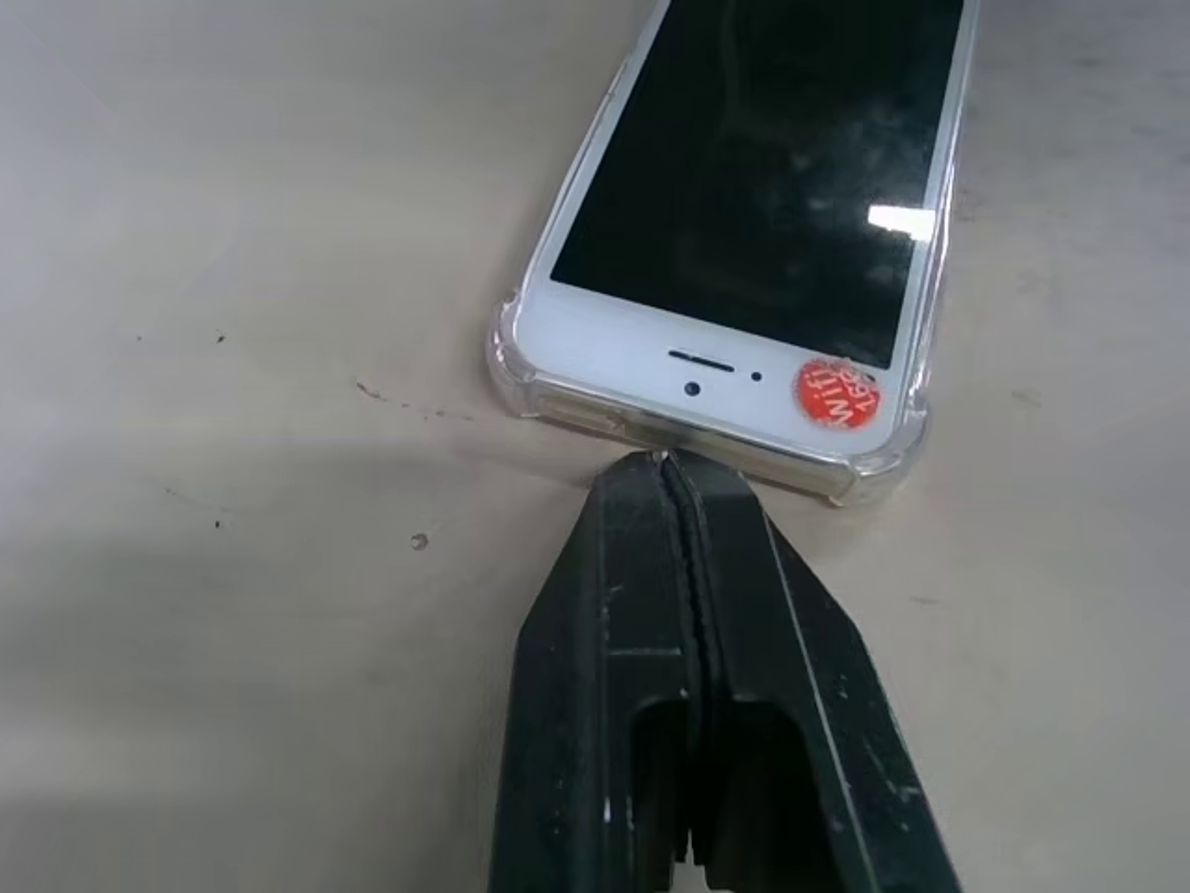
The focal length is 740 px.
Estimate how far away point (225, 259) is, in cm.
11.9
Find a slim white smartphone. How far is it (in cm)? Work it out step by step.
Location: (726, 298)
Edge pixels: (553, 209), (942, 256)
Apparent span = sqrt((942 - 553)^2 + (256 - 209)^2) = 392 px
Actual span ≈ 5.9 cm
Depth = focal length * actual span / apparent span = 740 * 5.9 / 392 = 11.1 cm
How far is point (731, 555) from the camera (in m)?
0.07
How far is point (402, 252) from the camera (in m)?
0.12
